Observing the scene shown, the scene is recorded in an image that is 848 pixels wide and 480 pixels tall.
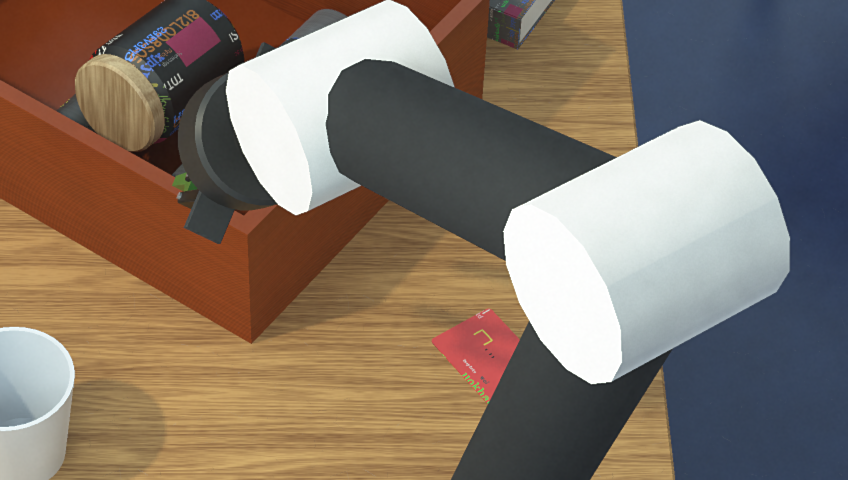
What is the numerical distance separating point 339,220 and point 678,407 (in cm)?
82.6

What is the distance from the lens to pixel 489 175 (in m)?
1.086

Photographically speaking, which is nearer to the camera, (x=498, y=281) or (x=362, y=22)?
(x=362, y=22)

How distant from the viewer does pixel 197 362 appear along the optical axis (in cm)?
166.0

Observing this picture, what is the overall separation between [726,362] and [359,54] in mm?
1326

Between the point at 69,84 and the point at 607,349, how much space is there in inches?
36.24

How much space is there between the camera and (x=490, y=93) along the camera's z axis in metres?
1.846

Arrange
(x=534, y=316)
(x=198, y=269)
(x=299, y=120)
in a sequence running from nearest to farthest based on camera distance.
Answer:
(x=534, y=316)
(x=299, y=120)
(x=198, y=269)

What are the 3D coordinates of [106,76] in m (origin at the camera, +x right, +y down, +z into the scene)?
(-0.229, -0.118, 1.678)

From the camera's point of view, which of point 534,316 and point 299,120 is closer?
point 534,316

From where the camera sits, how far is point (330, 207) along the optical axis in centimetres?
168.0

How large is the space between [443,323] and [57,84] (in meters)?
0.382

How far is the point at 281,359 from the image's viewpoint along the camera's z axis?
1665 millimetres

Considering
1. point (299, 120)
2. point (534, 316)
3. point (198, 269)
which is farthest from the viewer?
point (198, 269)

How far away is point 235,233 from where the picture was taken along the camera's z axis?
62.61 inches

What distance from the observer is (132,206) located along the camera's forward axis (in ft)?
5.409

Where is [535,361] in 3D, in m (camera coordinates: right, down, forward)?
(0.053, 0.058, 1.107)

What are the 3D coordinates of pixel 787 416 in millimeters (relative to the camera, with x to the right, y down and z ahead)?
(381, 185, 2436)

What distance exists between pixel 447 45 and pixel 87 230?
299 millimetres

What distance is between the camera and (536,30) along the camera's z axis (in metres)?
1.895

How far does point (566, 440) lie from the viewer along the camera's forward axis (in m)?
1.141

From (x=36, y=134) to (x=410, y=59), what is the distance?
51.2 centimetres

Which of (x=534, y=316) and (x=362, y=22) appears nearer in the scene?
(x=534, y=316)
